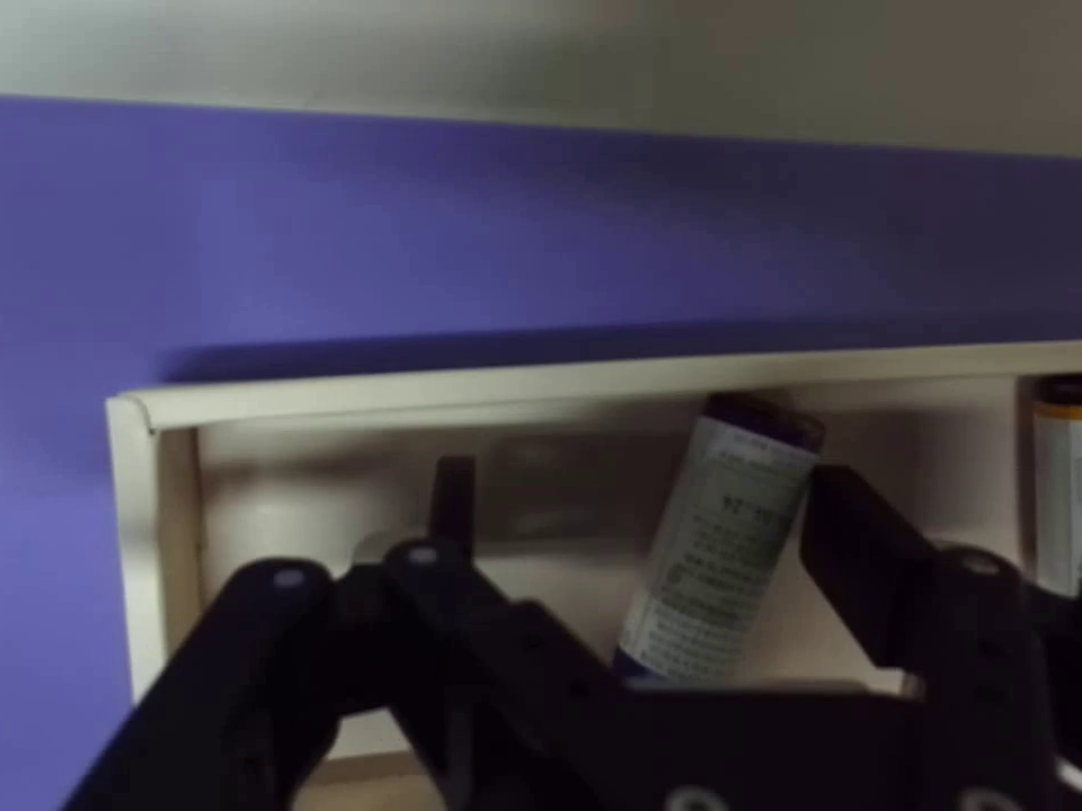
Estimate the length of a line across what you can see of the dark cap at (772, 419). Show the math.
True span ≈ 2.4 cm
Edge pixels: (708, 398), (823, 437)
Span in pixels = √((823 - 708)² + (437 - 398)²) = 121 px
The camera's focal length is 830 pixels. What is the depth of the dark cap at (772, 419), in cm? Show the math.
Depth = focal length · true span / span in pixels = 830 · 2.4 / 121 = 16.5 cm
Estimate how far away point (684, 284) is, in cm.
17.6
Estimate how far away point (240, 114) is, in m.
0.16
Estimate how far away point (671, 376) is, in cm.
16.4
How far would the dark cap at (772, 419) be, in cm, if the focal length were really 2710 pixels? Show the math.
Depth = focal length · true span / span in pixels = 2710 · 2.4 / 121 = 53.8 cm
